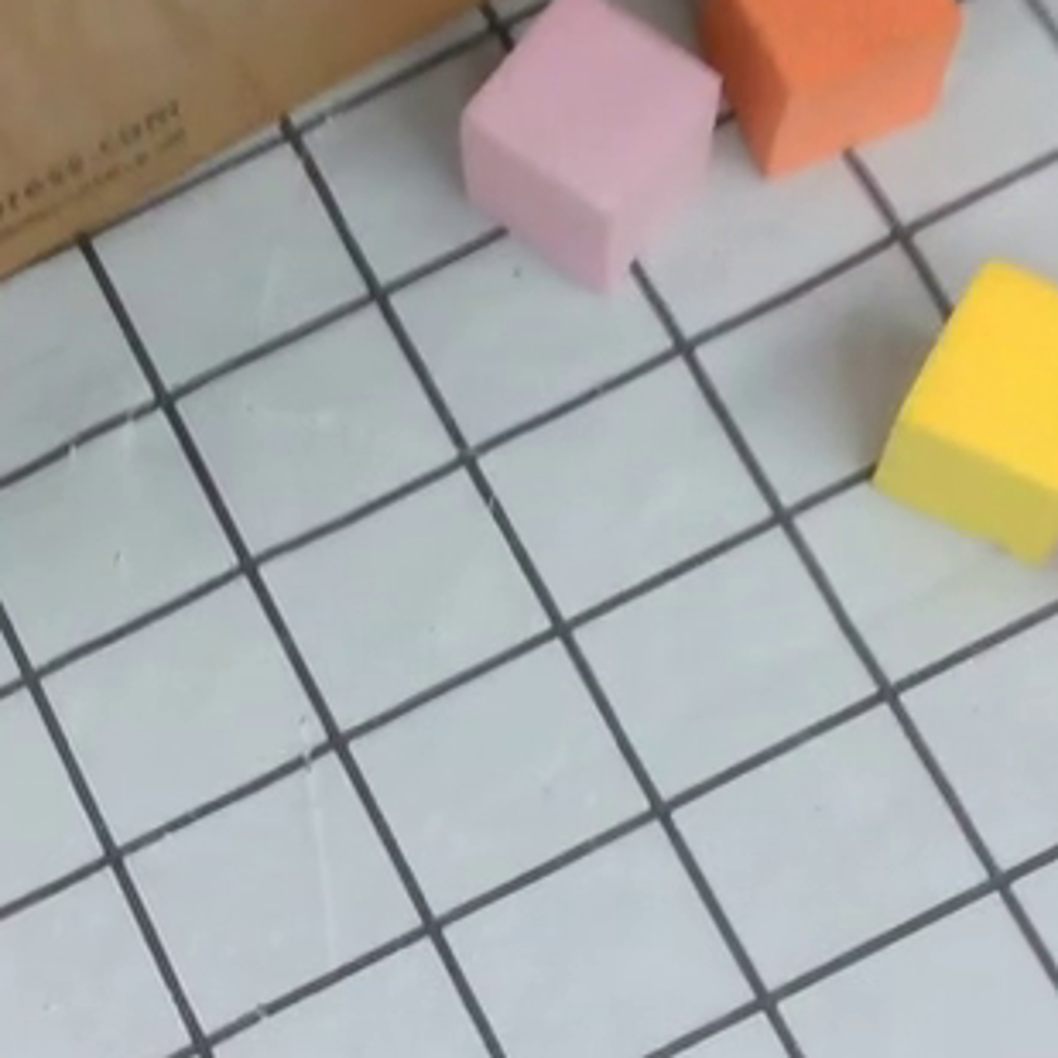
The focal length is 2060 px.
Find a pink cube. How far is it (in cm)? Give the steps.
Location: (583, 142)
Endpoints: (515, 235), (665, 39)
Size in pixels = sqrt((665 - 515)**2 + (235 - 39)**2) = 247 px
Real size ~ 4.7 cm
Distance = focal length * real size / size in pixels = 2060 * 4.7 / 247 = 39.2 cm
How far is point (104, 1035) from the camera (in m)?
0.390
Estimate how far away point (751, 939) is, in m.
0.384
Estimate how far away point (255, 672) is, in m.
0.406
